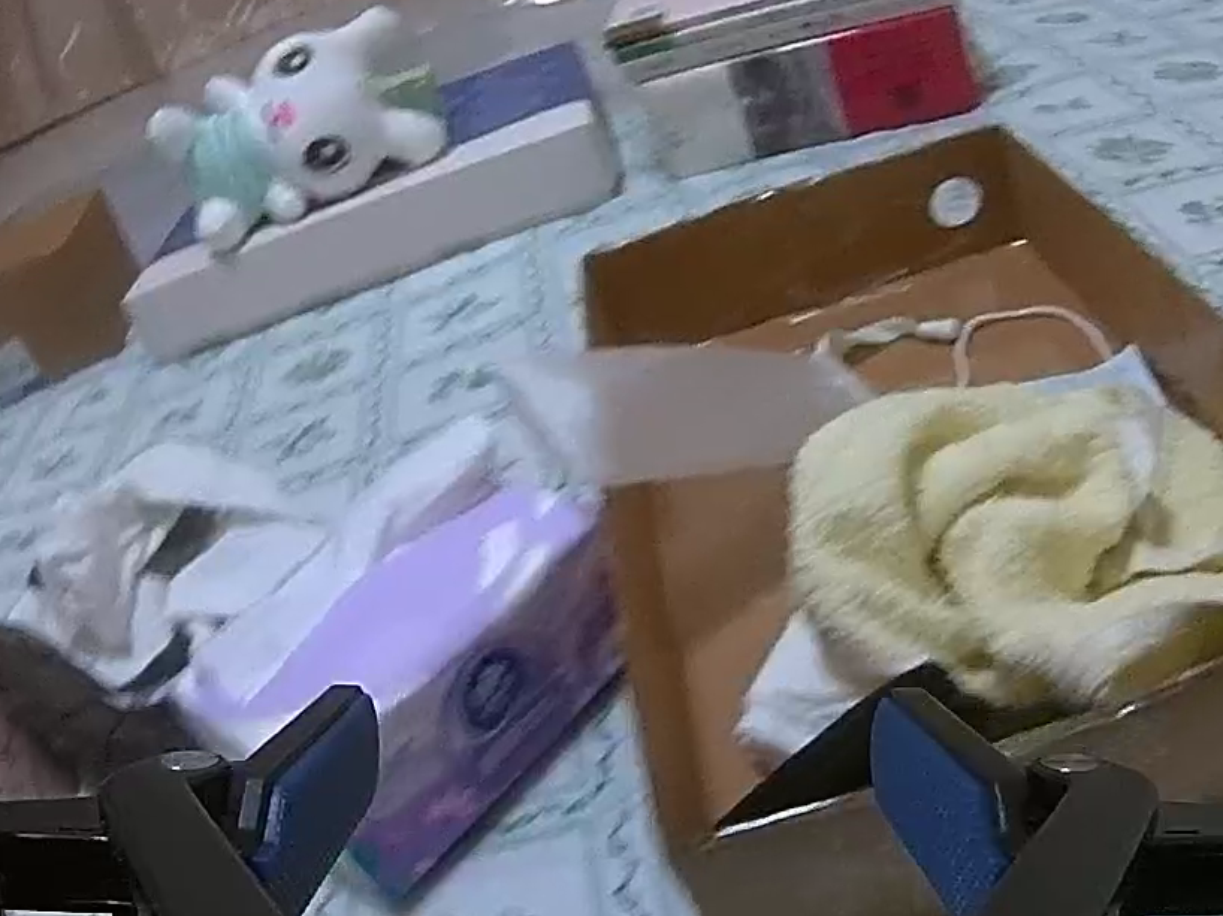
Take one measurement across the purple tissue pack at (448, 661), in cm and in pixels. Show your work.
Actual size ≈ 8.1 cm
Edges: (364, 577), (544, 756)
Size in the image = √((544 - 364)² + (756 - 577)²) = 254 px
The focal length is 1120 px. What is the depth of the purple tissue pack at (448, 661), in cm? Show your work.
Depth = focal length · actual size / size in the image = 1120 · 8.1 / 254 = 35.7 cm
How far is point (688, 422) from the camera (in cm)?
38.2
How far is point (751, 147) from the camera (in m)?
0.73
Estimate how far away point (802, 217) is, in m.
0.51
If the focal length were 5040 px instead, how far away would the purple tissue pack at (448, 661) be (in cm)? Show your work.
Depth = focal length · actual size / size in the image = 5040 · 8.1 / 254 = 160.7 cm
